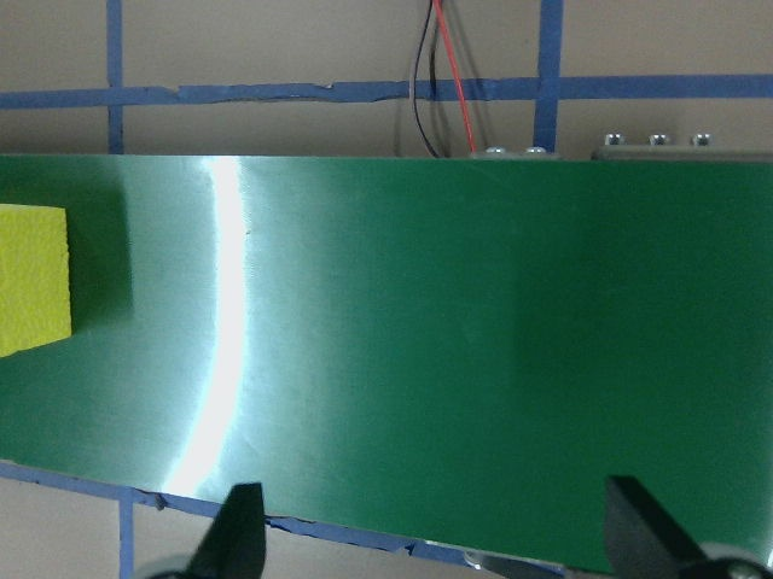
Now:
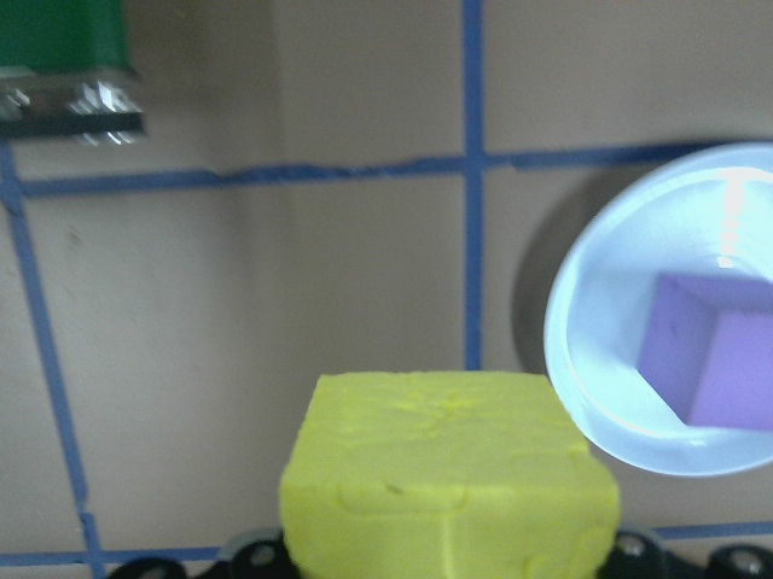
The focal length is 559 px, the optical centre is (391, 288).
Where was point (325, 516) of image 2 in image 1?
moved
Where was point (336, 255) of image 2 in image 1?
out of view
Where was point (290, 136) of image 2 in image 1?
out of view
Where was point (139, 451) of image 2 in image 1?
out of view
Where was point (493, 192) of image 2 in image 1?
out of view
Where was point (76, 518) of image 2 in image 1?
out of view
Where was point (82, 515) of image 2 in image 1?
out of view
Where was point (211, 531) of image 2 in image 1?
out of view
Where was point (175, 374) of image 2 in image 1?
out of view
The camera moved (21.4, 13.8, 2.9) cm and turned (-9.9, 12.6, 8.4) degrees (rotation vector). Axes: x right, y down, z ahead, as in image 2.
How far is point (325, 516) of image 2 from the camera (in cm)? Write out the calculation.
In image 1: it moved, so can't triangulate
Estimated depth: about 10.6 cm
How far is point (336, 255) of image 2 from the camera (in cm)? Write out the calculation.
In image 1: out of view, so can't triangulate
Estimated depth: about 29.7 cm
